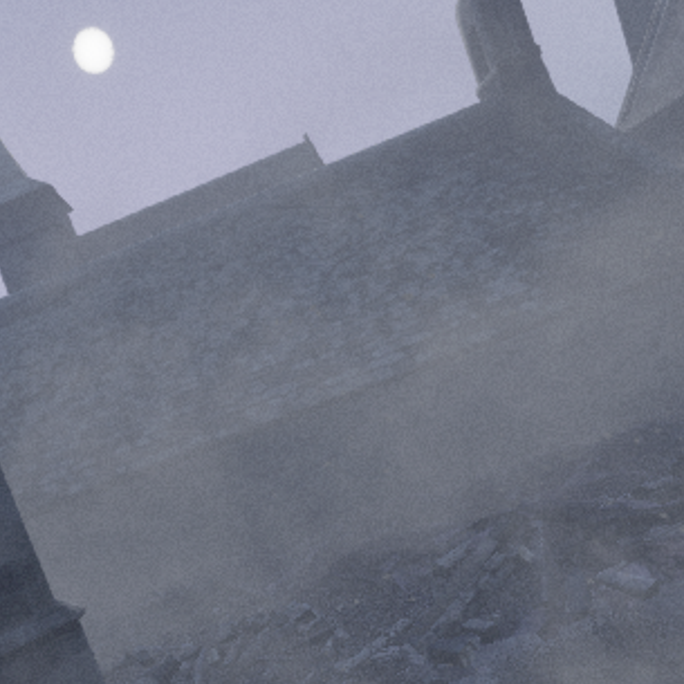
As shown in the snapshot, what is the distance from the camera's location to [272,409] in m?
16.4

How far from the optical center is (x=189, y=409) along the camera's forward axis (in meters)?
16.8

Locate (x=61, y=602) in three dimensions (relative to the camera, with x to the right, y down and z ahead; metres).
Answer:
(-2.83, 2.62, 6.61)

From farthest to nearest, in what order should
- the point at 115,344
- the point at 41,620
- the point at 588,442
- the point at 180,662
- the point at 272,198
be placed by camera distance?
the point at 272,198, the point at 115,344, the point at 588,442, the point at 180,662, the point at 41,620

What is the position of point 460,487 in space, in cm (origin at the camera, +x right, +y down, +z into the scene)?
(215, 279, 1373)

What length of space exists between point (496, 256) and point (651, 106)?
11407 millimetres

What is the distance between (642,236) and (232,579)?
39.8 ft

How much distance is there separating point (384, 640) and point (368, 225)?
13581 mm

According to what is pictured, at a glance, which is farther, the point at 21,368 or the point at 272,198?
the point at 272,198

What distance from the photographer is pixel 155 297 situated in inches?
803

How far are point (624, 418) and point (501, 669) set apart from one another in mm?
9911

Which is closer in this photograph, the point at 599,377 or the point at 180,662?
the point at 180,662

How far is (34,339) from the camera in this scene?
20.2m

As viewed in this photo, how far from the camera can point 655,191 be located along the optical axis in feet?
63.5

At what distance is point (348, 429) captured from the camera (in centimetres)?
1650

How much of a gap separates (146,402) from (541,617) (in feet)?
37.4

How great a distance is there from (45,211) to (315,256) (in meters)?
18.4

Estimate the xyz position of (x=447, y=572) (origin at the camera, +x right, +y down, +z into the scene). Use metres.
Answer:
(1.43, 3.24, 9.99)

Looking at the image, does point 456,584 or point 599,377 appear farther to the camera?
point 599,377

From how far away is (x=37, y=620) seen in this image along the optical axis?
6.39 m

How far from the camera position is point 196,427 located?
53.7 feet

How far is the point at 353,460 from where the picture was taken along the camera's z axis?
16478 mm

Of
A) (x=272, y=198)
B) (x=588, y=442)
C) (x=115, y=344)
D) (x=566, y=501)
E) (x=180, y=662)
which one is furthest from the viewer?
(x=272, y=198)
